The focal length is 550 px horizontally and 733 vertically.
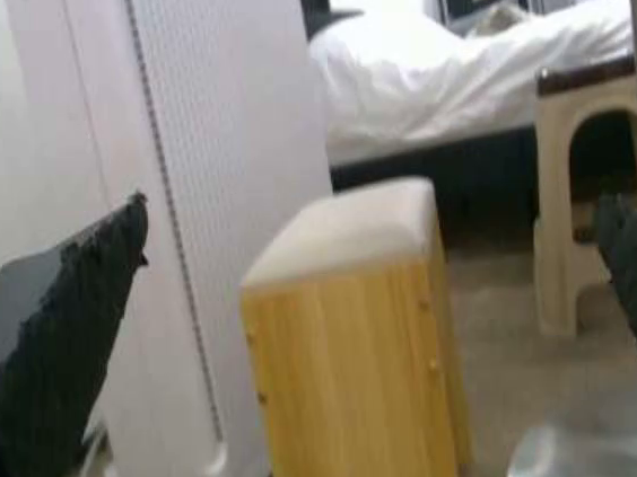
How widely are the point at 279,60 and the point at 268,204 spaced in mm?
237

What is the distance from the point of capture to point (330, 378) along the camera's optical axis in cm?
68.3

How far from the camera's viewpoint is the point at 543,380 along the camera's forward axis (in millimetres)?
1163

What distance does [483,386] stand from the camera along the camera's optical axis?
3.960 ft

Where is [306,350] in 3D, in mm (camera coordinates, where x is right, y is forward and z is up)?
(-14, 684, -103)

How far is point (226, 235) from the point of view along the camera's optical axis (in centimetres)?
98.8

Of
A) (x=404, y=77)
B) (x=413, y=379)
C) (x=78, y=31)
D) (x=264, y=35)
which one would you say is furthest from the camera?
(x=404, y=77)

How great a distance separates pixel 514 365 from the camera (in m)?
1.245

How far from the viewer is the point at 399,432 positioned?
67.2 cm

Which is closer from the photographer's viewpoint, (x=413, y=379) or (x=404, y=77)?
(x=413, y=379)

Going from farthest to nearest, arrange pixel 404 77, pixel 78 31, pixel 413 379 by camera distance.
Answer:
pixel 404 77 > pixel 78 31 > pixel 413 379

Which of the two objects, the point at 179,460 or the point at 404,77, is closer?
the point at 179,460

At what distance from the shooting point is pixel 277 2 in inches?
44.96

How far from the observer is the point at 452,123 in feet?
5.878

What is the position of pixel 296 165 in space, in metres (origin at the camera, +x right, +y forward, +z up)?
(-0.046, 1.178, 0.121)

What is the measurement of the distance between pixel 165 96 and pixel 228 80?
156mm

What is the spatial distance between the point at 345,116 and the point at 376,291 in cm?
136.1

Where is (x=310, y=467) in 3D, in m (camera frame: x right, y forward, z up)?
(-0.010, 0.714, -0.222)

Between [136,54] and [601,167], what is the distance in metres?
1.199

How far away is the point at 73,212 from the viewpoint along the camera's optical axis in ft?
3.188

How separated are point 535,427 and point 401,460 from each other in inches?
18.27

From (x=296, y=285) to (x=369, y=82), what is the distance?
1315 millimetres

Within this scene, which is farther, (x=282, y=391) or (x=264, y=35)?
(x=264, y=35)
